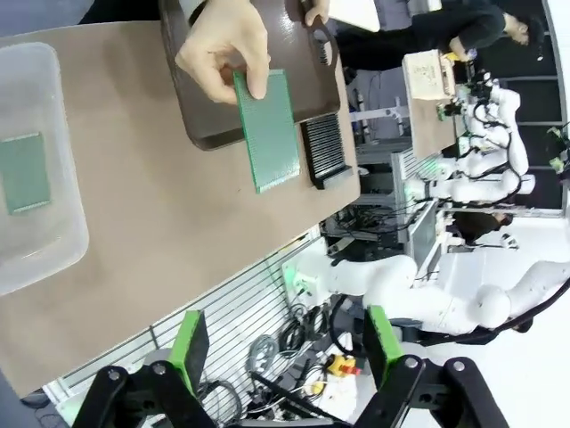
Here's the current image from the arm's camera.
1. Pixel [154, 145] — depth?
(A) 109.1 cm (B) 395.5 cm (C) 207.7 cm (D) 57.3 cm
(D) 57.3 cm
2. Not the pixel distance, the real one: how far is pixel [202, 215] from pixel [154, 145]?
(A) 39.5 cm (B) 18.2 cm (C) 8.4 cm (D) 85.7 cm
(B) 18.2 cm
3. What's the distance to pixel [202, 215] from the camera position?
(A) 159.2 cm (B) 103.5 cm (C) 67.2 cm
(C) 67.2 cm
